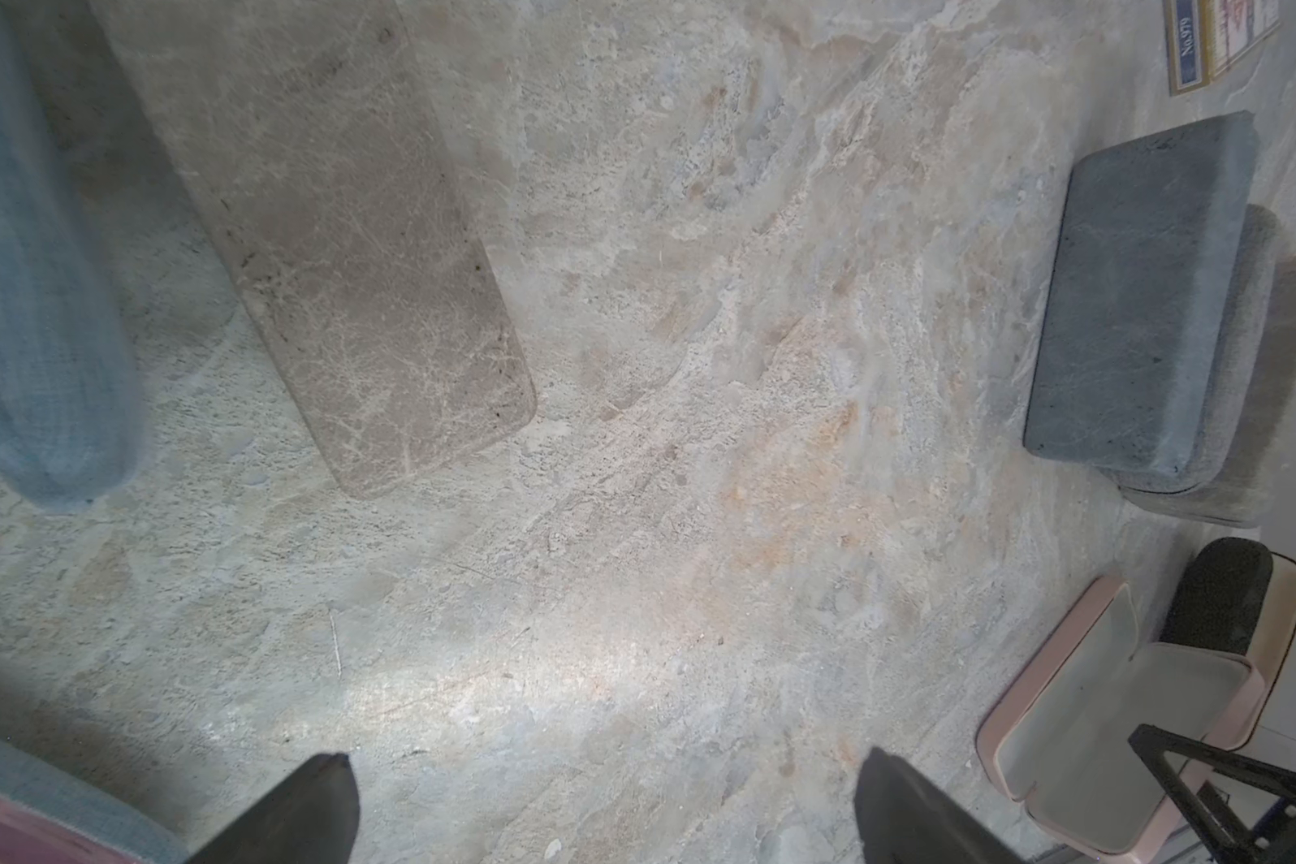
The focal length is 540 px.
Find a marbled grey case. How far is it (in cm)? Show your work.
Location: (358, 249)
Opposite edges: (210, 235), (437, 121)
Span in the image = sqrt((437 - 210)^2 + (235 - 121)^2) = 254 px
Actual span: about 6.4 cm
Distance from the camera = focal length * actual span / span in the image = 540 * 6.4 / 254 = 13.6 cm
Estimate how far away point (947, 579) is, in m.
0.324
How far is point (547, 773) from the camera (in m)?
0.235
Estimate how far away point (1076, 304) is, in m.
0.303
